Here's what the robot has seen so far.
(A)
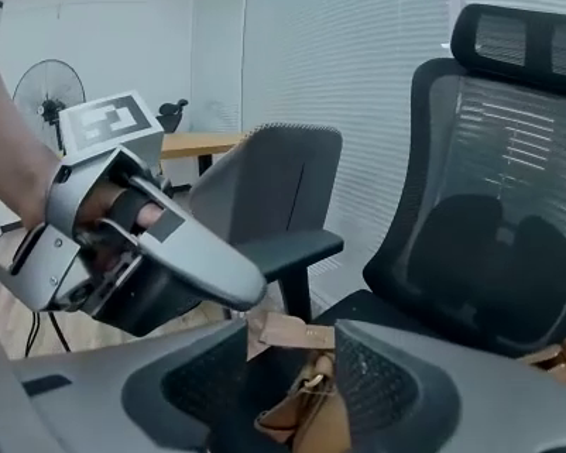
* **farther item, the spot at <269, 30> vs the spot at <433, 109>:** The spot at <269, 30>.
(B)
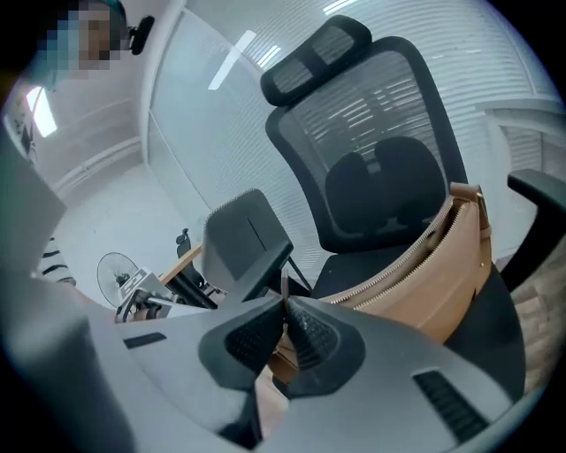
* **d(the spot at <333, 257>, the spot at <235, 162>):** 29 inches.
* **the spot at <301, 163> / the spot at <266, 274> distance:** 13 inches.
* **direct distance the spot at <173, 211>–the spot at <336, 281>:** 99 inches.
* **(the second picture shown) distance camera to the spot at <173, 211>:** 72 inches.
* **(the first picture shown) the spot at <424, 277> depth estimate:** 15 inches.
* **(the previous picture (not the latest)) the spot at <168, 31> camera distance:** 58 inches.
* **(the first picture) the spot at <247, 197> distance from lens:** 17 inches.
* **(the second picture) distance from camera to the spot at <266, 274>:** 11 inches.
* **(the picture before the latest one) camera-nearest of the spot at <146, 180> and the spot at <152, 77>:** The spot at <146, 180>.
